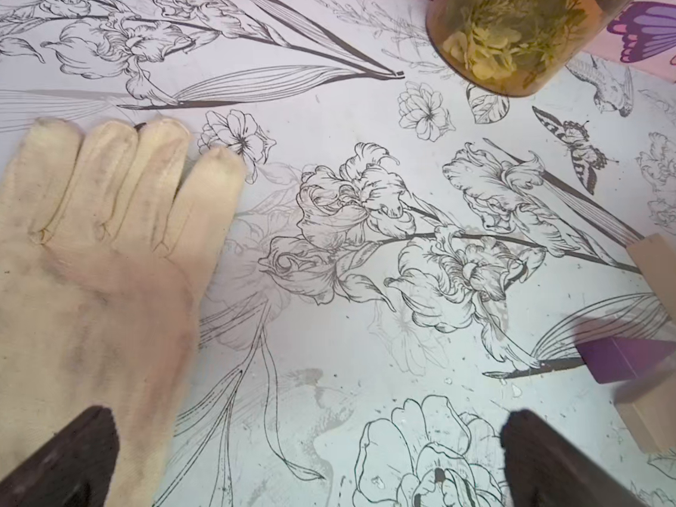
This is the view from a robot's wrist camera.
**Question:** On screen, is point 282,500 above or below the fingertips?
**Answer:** Below

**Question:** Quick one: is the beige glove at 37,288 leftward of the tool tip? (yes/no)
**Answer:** Yes

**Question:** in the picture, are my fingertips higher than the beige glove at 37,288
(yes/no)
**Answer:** No

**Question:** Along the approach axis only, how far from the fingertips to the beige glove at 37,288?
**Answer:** 0.109m

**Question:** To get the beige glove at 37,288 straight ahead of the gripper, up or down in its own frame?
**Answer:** Down

